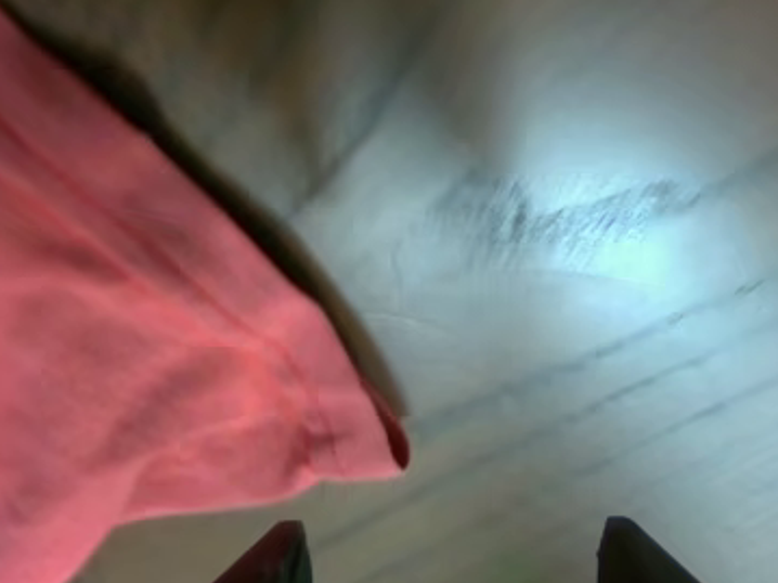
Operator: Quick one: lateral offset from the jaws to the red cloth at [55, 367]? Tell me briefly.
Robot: Probably 0.078 meters left.
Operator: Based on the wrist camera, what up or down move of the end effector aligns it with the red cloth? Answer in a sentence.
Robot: Shift 0.005 meters up to line up.
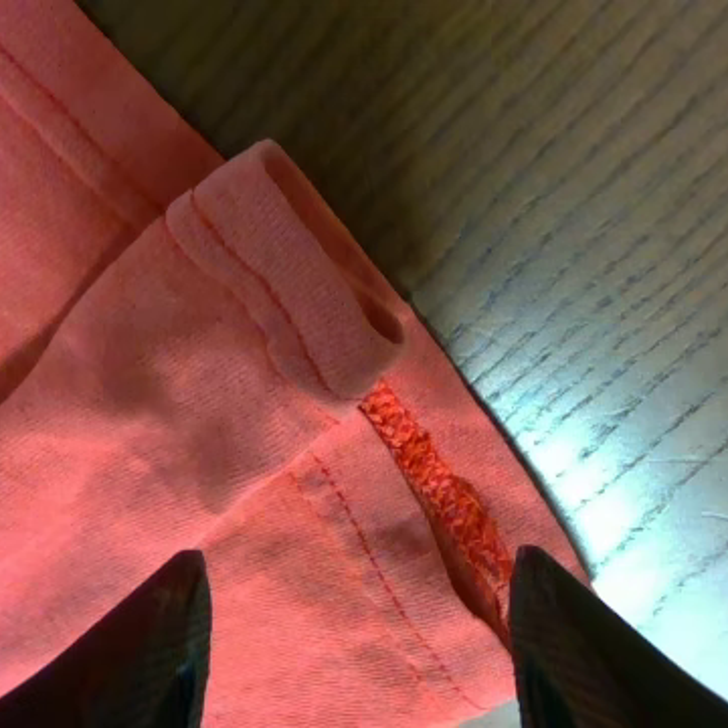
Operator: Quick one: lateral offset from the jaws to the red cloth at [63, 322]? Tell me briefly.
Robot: Probably 0.049 meters left.
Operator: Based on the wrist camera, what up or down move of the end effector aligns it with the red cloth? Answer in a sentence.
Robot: Shift 0.031 meters up to line up.
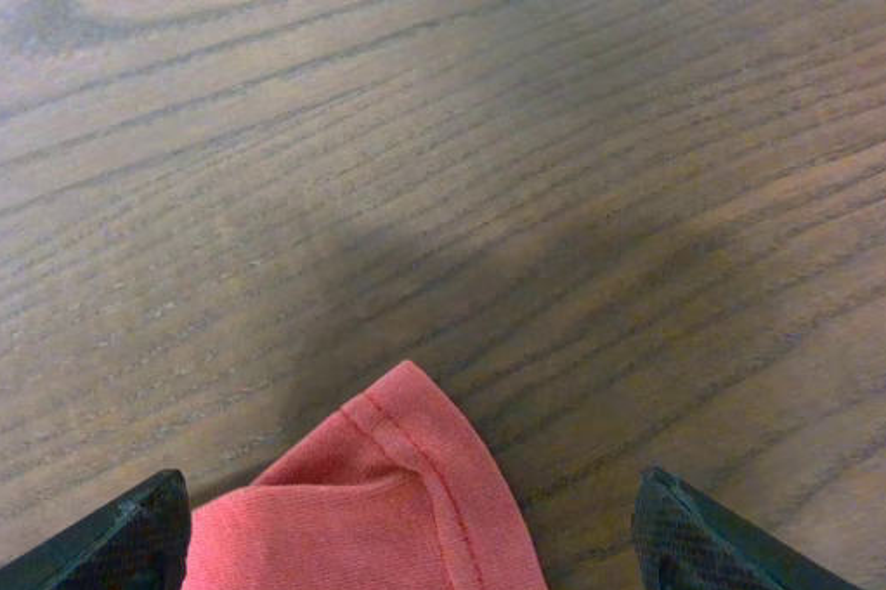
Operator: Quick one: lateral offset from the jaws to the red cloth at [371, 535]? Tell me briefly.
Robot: Probably 0.007 meters left.
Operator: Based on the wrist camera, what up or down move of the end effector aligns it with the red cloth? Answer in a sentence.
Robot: Shift 0.022 meters down to line up.
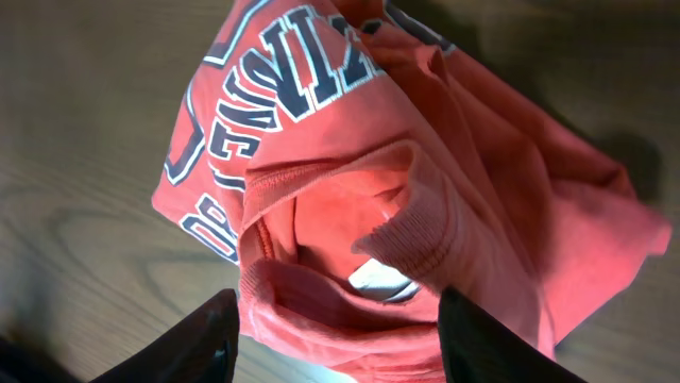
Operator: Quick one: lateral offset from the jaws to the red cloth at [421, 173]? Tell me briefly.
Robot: Probably 0.027 meters right.
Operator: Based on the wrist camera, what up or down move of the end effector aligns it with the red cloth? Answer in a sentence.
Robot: Shift 0.030 meters up to line up.
